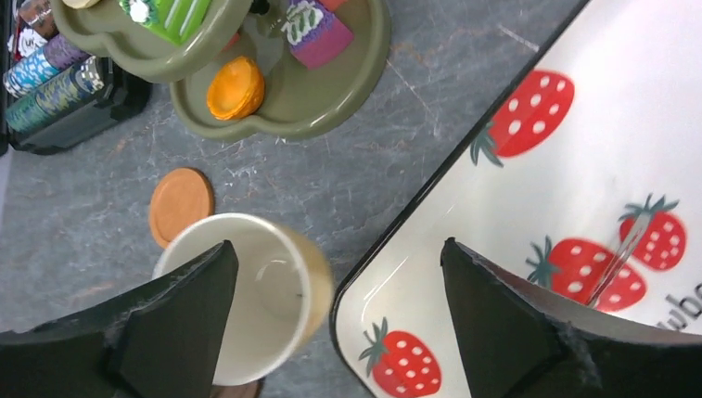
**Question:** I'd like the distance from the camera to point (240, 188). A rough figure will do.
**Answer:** around 0.39 m

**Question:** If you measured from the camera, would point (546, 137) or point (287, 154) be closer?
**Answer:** point (546, 137)

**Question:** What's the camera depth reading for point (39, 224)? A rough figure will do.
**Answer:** around 0.54 m

